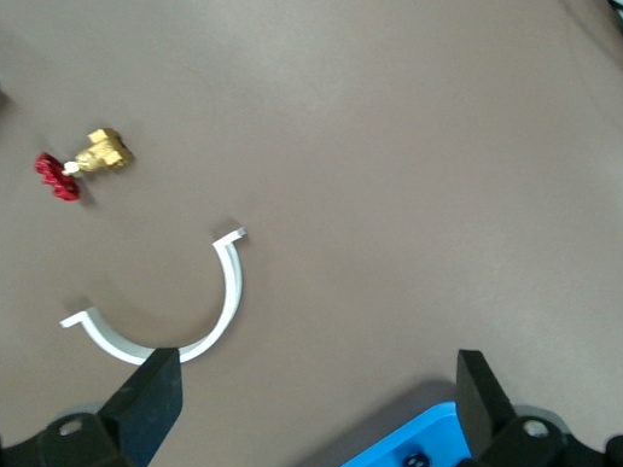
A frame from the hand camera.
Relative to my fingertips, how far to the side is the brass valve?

21.9 cm to the left

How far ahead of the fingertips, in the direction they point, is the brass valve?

28.4 cm

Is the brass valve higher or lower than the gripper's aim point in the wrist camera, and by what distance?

8.0 cm up

